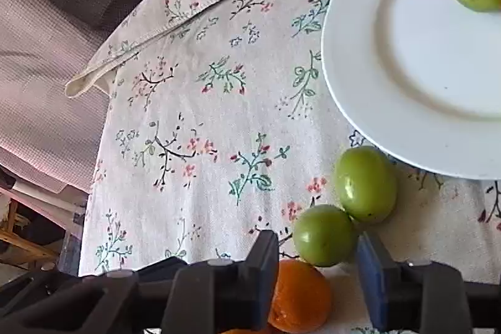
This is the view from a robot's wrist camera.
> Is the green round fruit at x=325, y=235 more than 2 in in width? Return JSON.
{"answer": false}
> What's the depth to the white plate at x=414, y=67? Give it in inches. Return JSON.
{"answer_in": 9.1}
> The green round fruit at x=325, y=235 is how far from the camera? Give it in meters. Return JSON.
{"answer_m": 0.188}
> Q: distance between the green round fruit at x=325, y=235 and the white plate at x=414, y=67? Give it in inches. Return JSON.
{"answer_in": 3.9}
